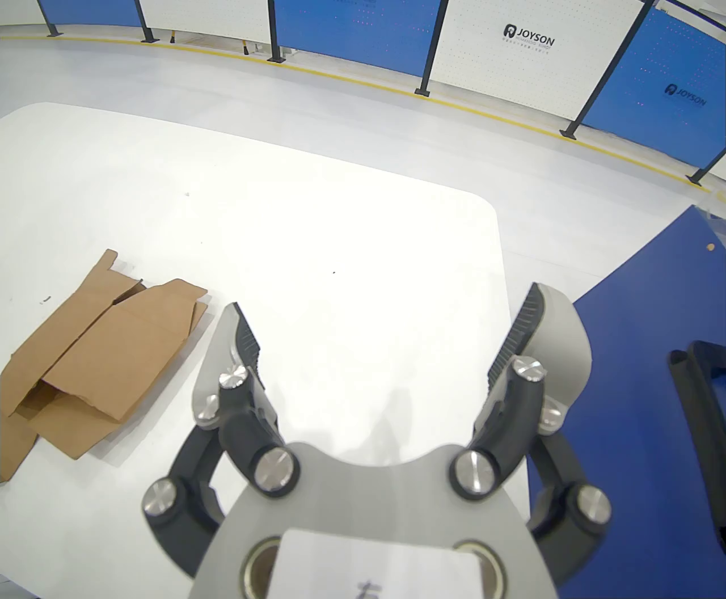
The surface at 448,98 and the surface at 620,19 are 1.39 m apart.
The distance of the surface at 147,267 from the surface at 524,432 is about 0.39 m.
Of the surface at 448,98 and the surface at 522,582, the more remote from the camera is the surface at 448,98.
Going straight from the surface at 522,582 to the surface at 549,60 covers 3.28 m.
From where the picture was taken, the surface at 620,19 is about 1.82 m away.
Behind the surface at 524,432, at a greater camera distance, sits the surface at 549,60, by 2.13 m.
